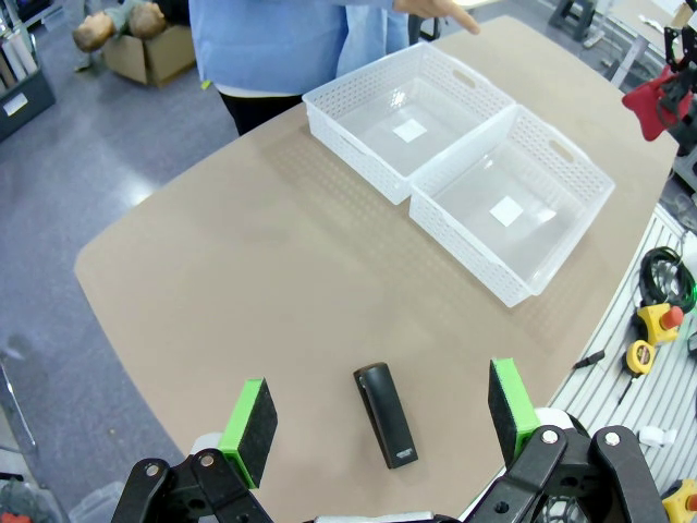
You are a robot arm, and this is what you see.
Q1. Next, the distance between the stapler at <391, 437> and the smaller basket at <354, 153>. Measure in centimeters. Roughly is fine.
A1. 38 cm

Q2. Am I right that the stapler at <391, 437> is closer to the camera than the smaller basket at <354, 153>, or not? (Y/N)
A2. Y

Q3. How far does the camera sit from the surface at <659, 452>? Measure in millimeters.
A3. 527 mm

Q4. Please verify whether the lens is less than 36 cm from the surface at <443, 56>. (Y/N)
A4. N

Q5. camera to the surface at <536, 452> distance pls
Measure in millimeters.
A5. 82 mm

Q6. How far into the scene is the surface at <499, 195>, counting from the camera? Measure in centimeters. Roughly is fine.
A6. 58 cm

